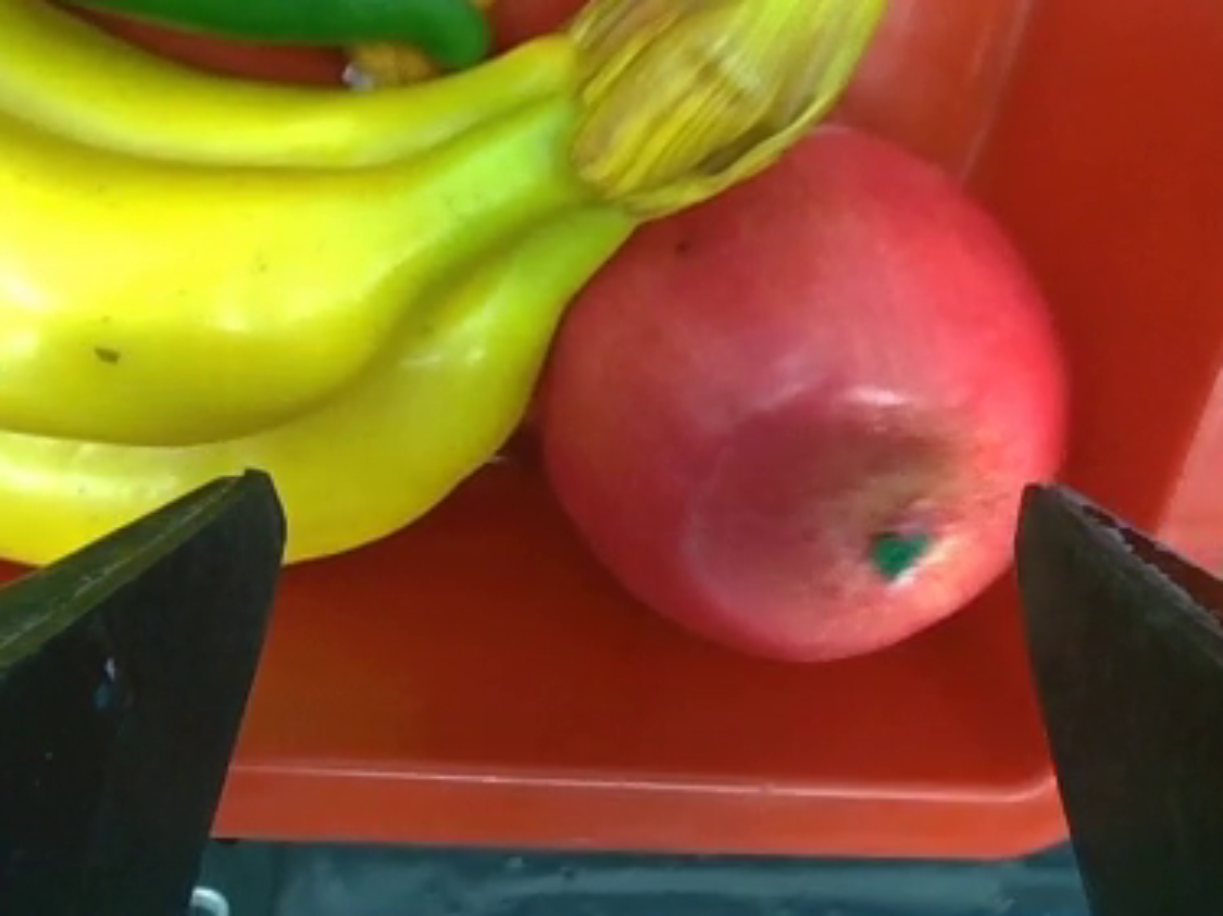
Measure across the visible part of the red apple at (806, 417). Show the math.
Real span ≈ 7.2 cm
Edge pixels: (586, 542), (1034, 289)
Apparent span = √((1034 − 586)² + (542 − 289)²) = 515 px
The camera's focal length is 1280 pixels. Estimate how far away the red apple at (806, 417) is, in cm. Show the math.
Depth = focal length × real span / apparent span = 1280 × 7.2 / 515 = 17.9 cm
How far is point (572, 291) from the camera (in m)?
0.173
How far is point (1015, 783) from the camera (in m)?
0.188
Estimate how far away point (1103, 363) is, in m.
0.191
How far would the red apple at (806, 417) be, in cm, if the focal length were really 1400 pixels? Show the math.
Depth = focal length × real span / apparent span = 1400 × 7.2 / 515 = 19.6 cm
